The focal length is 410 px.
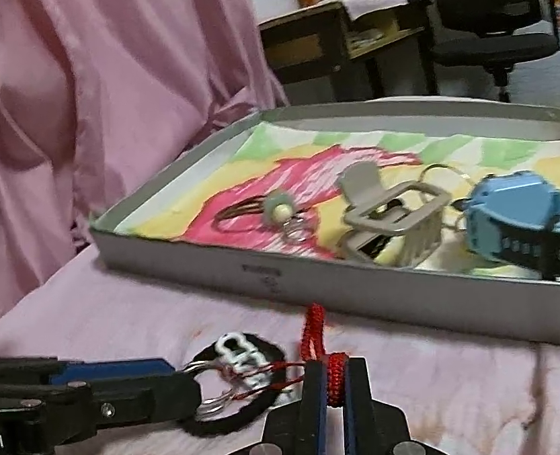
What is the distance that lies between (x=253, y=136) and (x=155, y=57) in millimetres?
518

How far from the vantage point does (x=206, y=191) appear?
37.0 cm

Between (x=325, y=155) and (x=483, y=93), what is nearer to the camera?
(x=325, y=155)

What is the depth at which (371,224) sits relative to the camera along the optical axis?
189 mm

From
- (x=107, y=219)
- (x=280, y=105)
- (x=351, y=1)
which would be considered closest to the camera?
(x=107, y=219)

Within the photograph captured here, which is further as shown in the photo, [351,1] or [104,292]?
[351,1]

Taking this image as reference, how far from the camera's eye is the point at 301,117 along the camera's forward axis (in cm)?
43.5

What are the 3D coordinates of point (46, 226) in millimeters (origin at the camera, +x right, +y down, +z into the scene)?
(-341, -8, 532)

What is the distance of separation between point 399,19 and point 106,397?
161.5 centimetres

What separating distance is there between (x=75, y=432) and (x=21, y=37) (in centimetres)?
60.9

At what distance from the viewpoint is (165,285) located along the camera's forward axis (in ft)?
0.825

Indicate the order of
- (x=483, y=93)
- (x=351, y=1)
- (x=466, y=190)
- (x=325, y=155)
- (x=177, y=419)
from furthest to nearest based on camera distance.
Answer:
(x=483, y=93), (x=351, y=1), (x=325, y=155), (x=466, y=190), (x=177, y=419)

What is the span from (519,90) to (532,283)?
6.668 feet

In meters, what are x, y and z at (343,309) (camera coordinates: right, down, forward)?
(0.030, 0.038, 0.189)

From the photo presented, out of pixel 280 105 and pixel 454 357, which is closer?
pixel 454 357

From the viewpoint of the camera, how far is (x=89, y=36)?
2.330 ft

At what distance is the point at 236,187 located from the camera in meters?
0.362

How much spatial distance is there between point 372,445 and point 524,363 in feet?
0.319

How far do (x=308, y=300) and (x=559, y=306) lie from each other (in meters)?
0.115

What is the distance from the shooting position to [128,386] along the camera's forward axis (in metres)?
0.132

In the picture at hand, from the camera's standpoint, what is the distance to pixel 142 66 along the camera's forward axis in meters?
0.808

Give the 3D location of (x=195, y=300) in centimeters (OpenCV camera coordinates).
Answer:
(-4.9, 4.0, 22.9)

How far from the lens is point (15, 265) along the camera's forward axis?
18.54 inches
